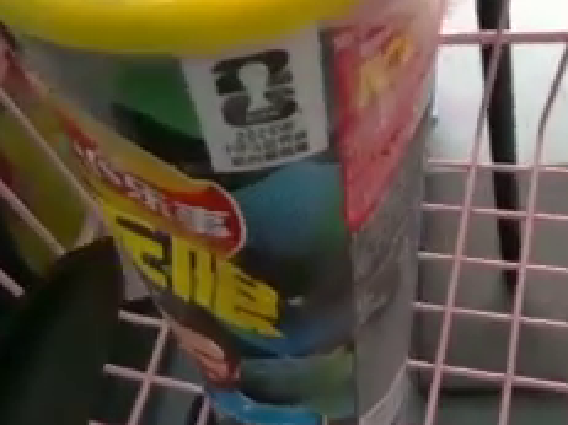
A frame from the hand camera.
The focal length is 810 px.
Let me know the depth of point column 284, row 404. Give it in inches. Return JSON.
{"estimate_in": 7.8}
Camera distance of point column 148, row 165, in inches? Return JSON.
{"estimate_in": 4.7}
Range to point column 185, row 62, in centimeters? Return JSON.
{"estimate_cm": 9.6}
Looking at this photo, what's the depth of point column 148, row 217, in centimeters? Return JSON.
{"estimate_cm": 13.7}
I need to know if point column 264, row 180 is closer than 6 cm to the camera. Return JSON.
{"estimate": false}
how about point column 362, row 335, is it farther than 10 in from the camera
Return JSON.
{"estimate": false}
